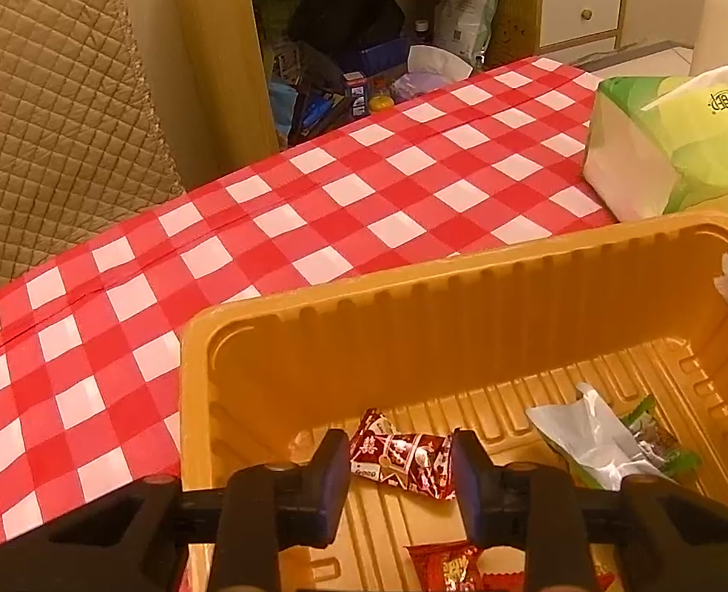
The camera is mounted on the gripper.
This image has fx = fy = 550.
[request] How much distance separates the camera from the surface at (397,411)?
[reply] About 256 mm.
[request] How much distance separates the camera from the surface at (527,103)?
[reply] About 453 mm.
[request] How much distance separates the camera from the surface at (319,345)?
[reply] About 231 mm.
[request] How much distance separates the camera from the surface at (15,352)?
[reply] About 303 mm.
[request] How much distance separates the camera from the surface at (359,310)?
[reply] About 226 mm.
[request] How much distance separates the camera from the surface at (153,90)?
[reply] About 1050 mm.
